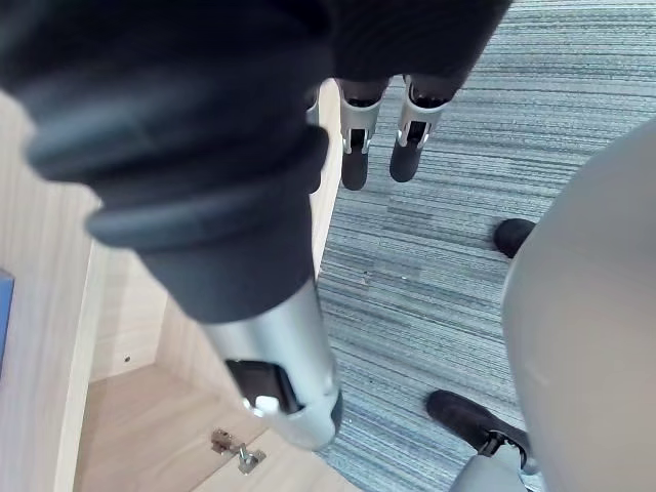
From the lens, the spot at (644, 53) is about 46.0 cm away.
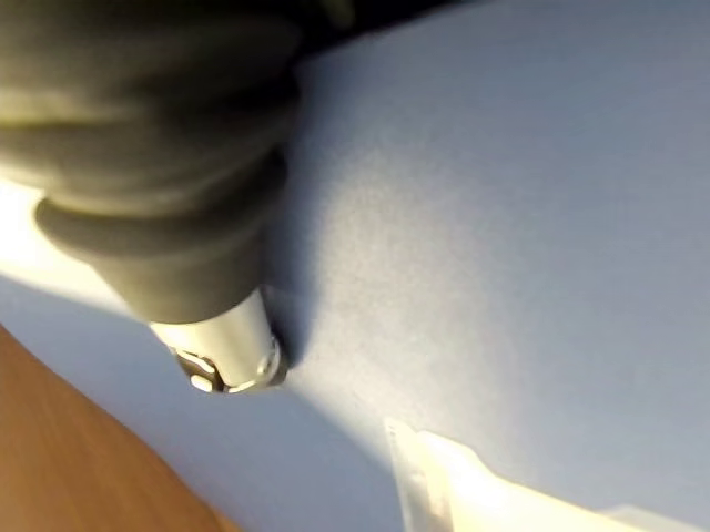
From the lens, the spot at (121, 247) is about 6.6 cm away.
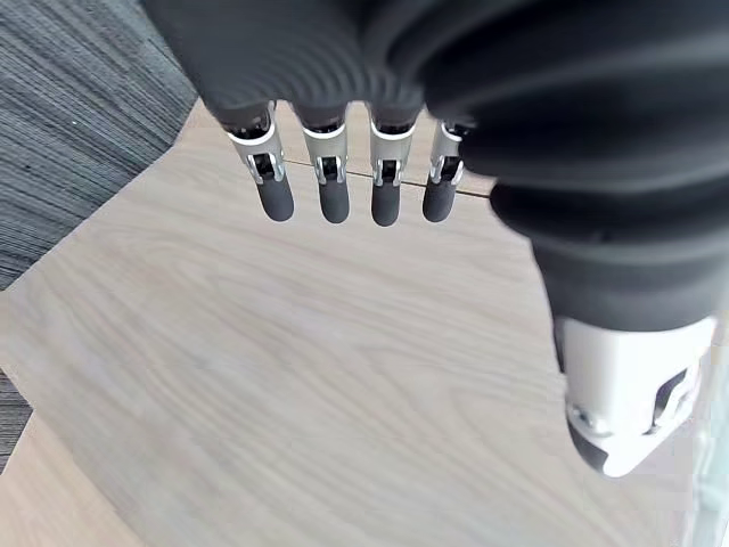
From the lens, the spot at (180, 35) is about 6.3 cm away.
